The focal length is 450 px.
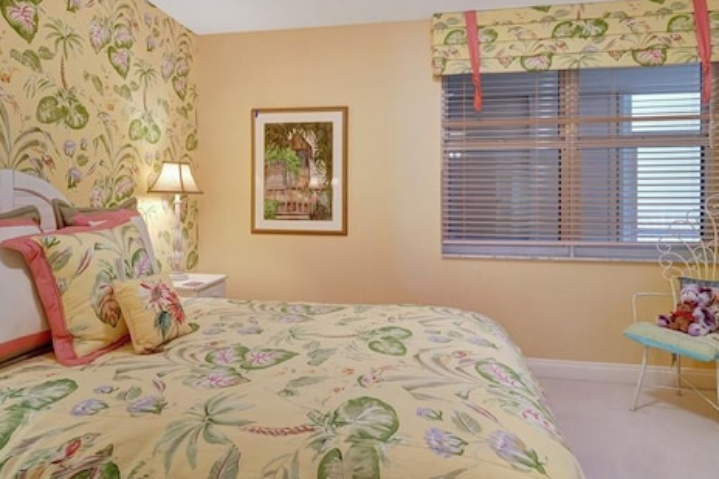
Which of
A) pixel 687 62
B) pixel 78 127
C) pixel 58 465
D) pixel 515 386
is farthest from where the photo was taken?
pixel 687 62

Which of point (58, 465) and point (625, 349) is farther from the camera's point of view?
point (625, 349)

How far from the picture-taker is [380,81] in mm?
3213

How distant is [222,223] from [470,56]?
2.19 metres

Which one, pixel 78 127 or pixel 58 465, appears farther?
pixel 78 127

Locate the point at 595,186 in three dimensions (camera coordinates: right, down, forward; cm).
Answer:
(160, -36, 311)

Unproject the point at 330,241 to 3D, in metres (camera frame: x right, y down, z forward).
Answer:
(-0.22, 0.00, 3.37)

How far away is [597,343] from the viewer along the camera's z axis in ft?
10.3

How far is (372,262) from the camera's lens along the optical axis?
3.34m

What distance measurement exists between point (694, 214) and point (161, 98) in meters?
3.61

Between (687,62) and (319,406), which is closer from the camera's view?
(319,406)

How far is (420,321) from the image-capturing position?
200 cm

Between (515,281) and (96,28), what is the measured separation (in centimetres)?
301

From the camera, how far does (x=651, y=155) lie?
3029 mm

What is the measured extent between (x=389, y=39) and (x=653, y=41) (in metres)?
1.69

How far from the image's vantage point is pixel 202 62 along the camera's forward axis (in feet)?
11.2

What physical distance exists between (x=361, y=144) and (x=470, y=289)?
50.5 inches

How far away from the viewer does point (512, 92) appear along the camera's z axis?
10.4ft

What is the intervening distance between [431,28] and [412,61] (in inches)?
9.9

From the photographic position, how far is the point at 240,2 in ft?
9.26

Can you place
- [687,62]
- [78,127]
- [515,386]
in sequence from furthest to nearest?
[687,62] > [78,127] > [515,386]

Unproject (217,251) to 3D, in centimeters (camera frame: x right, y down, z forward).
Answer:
(-110, 9, 351)

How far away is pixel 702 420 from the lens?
2.62 metres
